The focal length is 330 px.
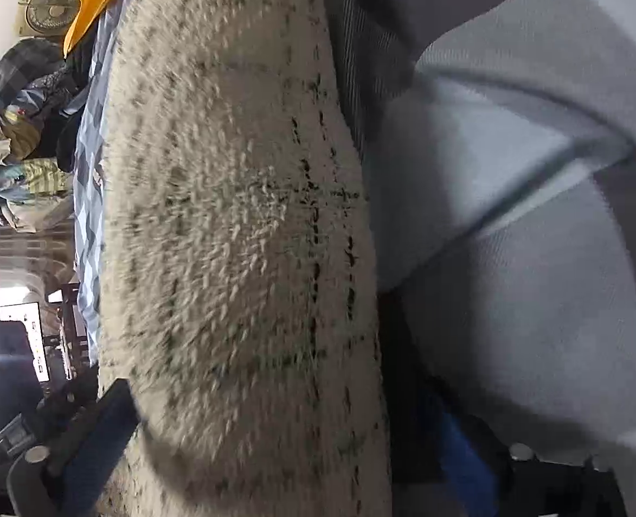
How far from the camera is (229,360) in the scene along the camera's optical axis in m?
0.070

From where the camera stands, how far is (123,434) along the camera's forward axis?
6.8cm

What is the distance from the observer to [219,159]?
7.4 cm

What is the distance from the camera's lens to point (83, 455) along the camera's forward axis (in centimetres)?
5.0

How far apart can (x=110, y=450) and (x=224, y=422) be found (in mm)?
32

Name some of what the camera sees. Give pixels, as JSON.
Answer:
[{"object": "bedspread", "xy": [548, 273]}, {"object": "small fan", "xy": [47, 12]}]

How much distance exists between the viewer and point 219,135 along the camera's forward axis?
0.074m

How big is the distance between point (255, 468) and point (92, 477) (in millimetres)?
41

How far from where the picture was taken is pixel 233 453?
0.222 ft

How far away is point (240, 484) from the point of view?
0.067 metres

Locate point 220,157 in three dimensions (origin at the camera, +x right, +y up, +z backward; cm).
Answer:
(-2.3, 2.5, -7.4)

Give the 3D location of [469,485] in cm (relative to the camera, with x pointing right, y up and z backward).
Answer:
(4.0, -5.4, -6.1)

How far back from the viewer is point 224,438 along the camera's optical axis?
0.222ft
